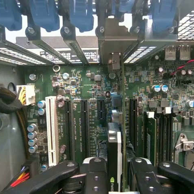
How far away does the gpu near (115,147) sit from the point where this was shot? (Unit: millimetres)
Along the camera's viewing axis, the gpu near (115,147) is 132 millimeters out.
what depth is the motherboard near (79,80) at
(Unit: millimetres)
The z-distance from the camera to the motherboard near (79,80) is 204 millimeters.
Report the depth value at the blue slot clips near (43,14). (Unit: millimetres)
The scene depth at the blue slot clips near (43,14) is 80 millimeters.
